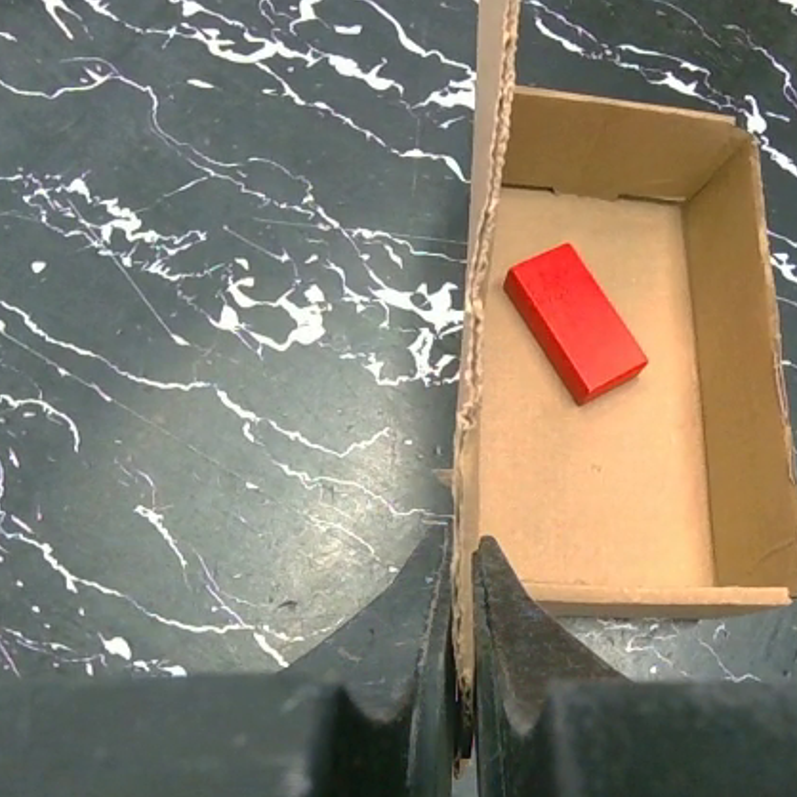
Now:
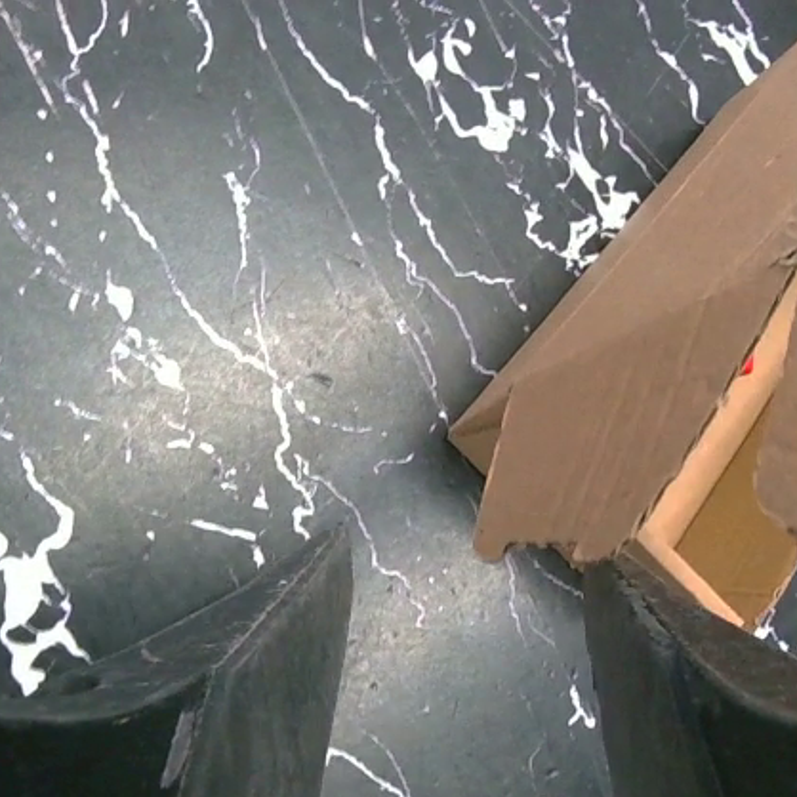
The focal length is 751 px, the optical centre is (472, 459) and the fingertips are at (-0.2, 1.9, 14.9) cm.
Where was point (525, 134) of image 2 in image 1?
[331, 308]
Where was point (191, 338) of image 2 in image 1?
[179, 640]
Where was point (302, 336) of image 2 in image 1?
[254, 584]
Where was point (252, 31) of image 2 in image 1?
[95, 394]
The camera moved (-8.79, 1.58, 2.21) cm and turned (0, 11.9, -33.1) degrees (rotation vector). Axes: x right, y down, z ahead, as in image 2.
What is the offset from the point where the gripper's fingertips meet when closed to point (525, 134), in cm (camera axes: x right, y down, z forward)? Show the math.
Same point in image 1: (331, 308)
Lens distortion: small
Corrected for the turn = (331, 308) rotated by (0, -11.9, 33.1) degrees = (284, 200)
Disparity in x = 284 - 525 = -241 px
Pixels from centre = 284 - 472 = -188 px
Depth = (focal length * move right - pixels from centre * move ahead) / disparity = (751 * (-8.79) - (-188) * 2.21) / (-241) = (-6601.29 - (-415.48)) / (-241) = -6185.81 / (-241) = 25.7 cm
Right of the camera = (x - centre x) * depth / focal length = (525 - 472) * 25.7 / 751 = 1.8 cm
Down from the camera = (y - centre y) * depth / focal length = (134 - 459) * 25.7 / 751 = -11.1 cm
From the fingertips = (right, down, depth) - fingertips = (1.8, -11.1, 25.7) - (-0.2, 1.9, 14.9) = (2.0, -13.0, 10.8) cm
Between the fingers? no
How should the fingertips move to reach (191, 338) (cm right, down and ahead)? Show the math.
Same point in image 1: (179, 640)
Lens distortion: small
Corrected for the turn = (179, 640) rotated by (0, -11.9, 33.1) degrees = (-72, 402)
Disparity in x = -72 - 191 = -263 px
Pixels from centre = -72 - 472 = -544 px
Depth = (focal length * move right - pixels from centre * move ahead) / disparity = (751 * (-8.79) - (-544) * 2.21) / (-263) = (-6601.29 - (-1202.24)) / (-263) = -5399.05 / (-263) = 20.5 cm
Right of the camera = (x - centre x) * depth / focal length = (191 - 472) * 20.5 / 751 = -7.7 cm
Down from the camera = (y - centre y) * depth / focal length = (338 - 459) * 20.5 / 751 = -3.3 cm
From the fingertips = (right, down, depth) - fingertips = (-7.7, -3.3, 20.5) - (-0.2, 1.9, 14.9) = (-7.5, -5.2, 5.6) cm
Between the fingers? no
